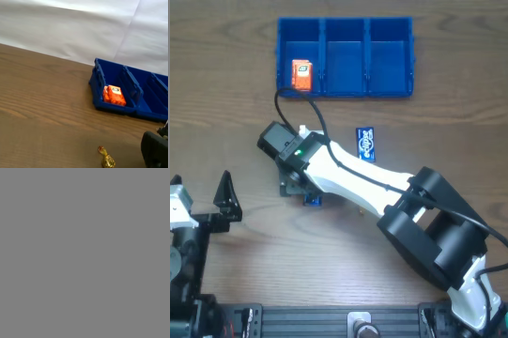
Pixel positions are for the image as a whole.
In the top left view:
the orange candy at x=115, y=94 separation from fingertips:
32 centimetres
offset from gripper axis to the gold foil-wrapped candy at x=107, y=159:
right: 7 centimetres, then down: 16 centimetres
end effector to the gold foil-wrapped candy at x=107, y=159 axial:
11 centimetres
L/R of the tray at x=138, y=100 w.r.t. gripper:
right
